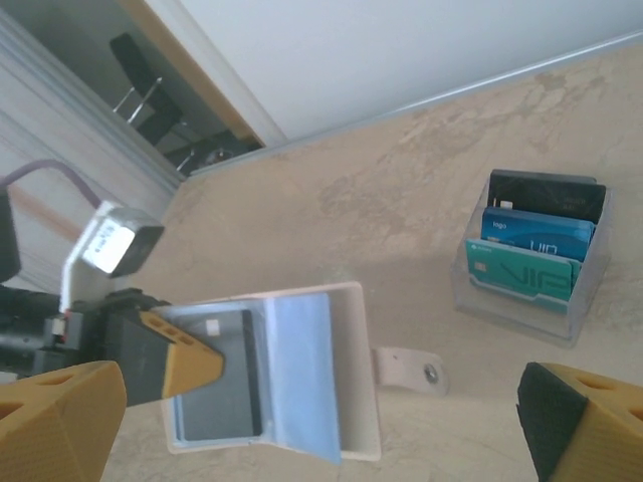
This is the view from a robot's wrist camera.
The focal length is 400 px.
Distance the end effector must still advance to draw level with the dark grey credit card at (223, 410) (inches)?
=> about 4.6 inches
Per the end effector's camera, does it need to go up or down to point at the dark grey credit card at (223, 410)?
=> down
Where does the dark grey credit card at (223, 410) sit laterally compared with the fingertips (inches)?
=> 2.6 inches to the left
